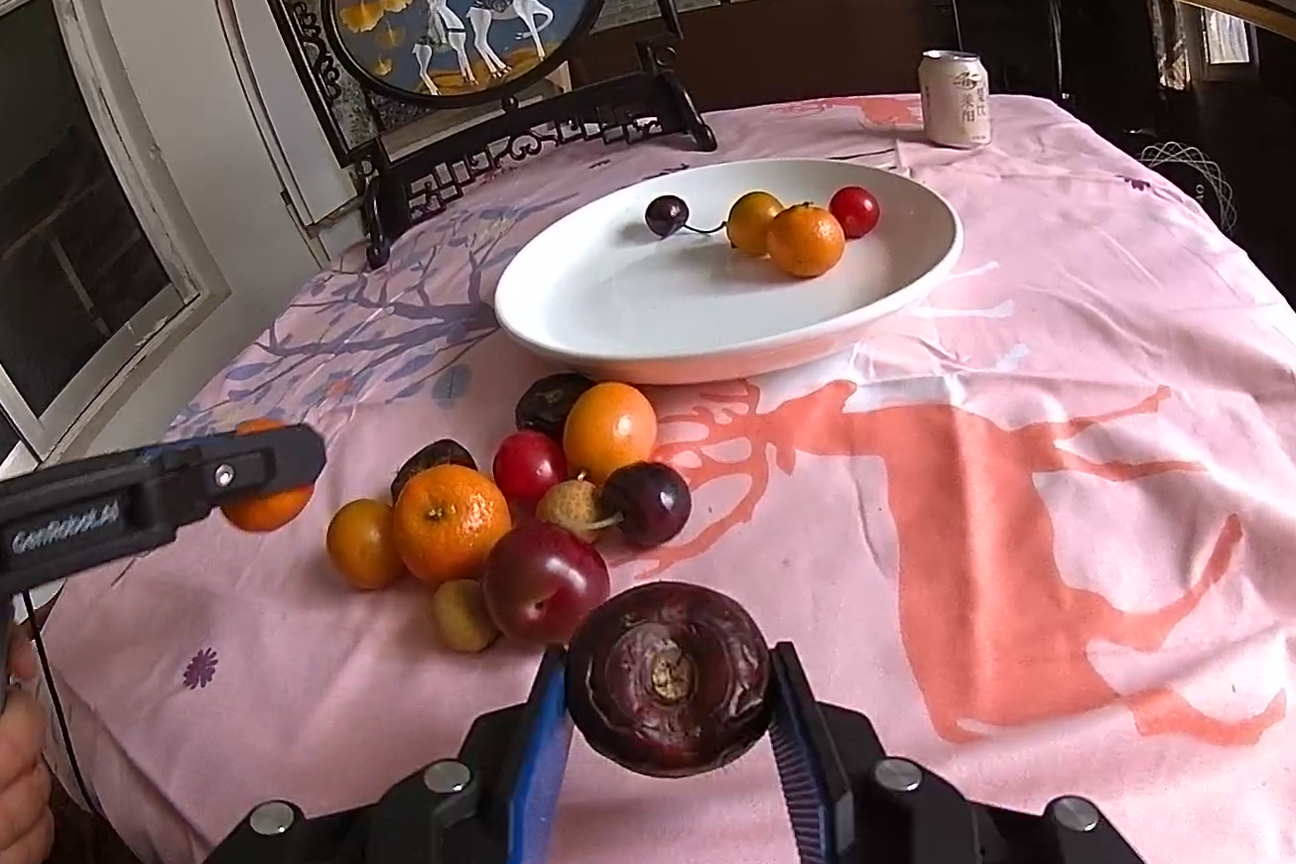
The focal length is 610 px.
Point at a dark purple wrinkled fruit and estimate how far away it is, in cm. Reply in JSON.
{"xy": [669, 667], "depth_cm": 10.8}
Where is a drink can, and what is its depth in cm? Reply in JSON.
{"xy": [956, 89], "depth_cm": 39.5}
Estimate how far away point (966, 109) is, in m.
0.41
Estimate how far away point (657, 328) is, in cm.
29.9
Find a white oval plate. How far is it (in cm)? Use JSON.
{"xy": [608, 300], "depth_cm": 33.4}
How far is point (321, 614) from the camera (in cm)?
22.7
